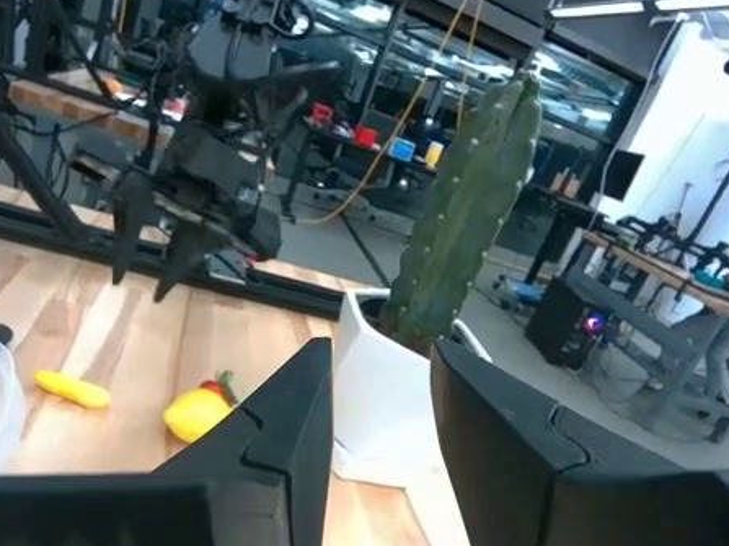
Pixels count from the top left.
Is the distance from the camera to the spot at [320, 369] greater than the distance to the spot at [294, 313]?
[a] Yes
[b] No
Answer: b
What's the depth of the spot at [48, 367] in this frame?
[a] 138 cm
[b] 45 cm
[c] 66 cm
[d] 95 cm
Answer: b
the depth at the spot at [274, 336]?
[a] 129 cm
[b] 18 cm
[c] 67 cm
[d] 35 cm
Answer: c
